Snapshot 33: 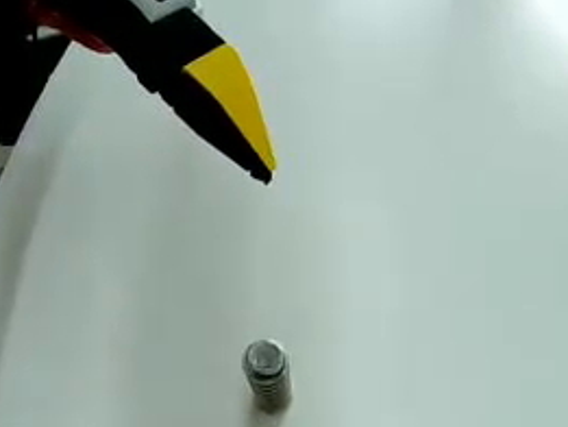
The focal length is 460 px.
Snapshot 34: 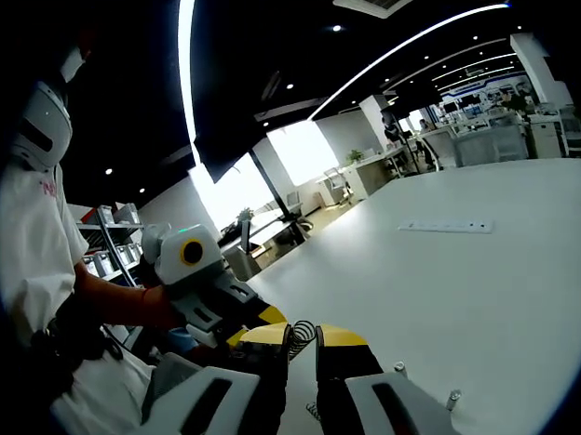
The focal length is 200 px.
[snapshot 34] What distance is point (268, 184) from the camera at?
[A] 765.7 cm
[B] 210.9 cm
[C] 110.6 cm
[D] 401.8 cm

C

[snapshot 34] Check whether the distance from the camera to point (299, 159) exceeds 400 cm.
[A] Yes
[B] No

A

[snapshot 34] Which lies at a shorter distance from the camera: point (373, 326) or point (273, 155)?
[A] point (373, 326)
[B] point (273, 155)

A

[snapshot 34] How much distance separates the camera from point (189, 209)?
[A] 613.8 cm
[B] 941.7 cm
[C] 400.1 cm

C

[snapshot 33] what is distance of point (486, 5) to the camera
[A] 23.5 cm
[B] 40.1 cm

B

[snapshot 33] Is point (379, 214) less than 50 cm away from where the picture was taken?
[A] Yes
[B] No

A

